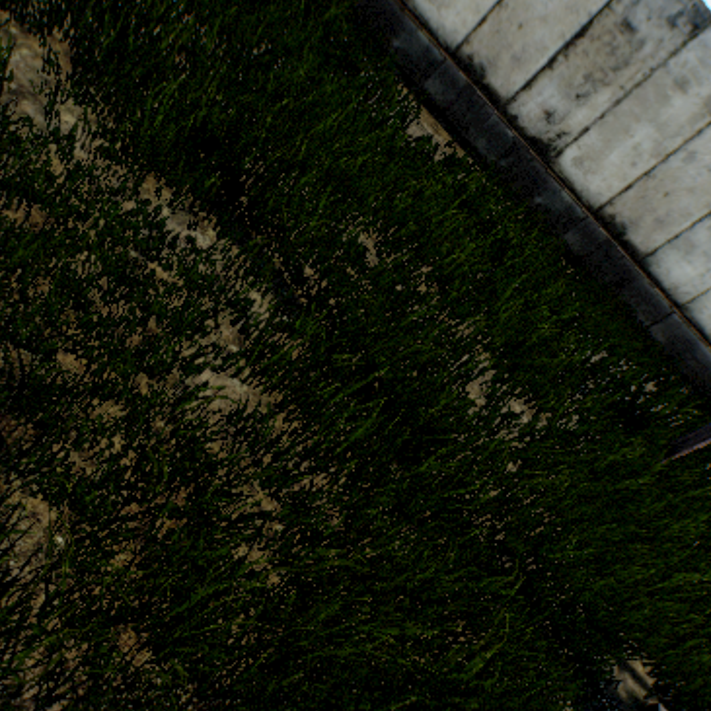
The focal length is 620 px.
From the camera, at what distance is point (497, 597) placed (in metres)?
4.86

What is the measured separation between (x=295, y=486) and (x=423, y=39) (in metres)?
9.21

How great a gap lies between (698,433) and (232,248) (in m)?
6.54

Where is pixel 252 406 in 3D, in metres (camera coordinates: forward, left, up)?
(4.44, 0.76, -0.38)

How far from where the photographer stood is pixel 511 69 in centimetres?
1082

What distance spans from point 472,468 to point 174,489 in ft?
9.99

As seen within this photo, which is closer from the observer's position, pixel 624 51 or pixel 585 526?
pixel 585 526

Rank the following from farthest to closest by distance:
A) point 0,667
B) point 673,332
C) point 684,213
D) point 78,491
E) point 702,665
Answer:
1. point 673,332
2. point 684,213
3. point 702,665
4. point 78,491
5. point 0,667

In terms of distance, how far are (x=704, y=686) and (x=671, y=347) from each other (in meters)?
7.52

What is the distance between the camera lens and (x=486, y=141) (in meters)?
11.4

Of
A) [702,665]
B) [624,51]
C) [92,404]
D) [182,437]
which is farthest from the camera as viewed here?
[624,51]

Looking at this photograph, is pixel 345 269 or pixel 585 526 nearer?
pixel 345 269

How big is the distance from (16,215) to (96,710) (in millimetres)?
3021

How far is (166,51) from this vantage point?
19.6 ft

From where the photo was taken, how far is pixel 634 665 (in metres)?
5.95

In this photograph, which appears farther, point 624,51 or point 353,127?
point 624,51

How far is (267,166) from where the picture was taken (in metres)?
5.58

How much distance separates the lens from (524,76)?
10.8m

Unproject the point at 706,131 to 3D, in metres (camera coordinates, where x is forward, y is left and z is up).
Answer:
(10.52, -5.49, 3.50)

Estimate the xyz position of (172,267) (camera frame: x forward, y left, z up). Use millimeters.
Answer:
(4596, 1381, 641)

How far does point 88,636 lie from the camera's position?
109 inches

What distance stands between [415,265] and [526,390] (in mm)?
1910

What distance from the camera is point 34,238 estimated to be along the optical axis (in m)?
3.76
